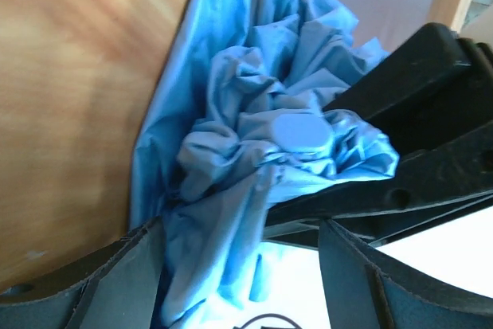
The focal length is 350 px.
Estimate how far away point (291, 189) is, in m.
0.122
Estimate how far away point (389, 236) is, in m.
0.177
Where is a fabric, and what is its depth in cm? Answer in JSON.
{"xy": [243, 147], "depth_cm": 11.7}
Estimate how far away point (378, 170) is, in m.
0.129
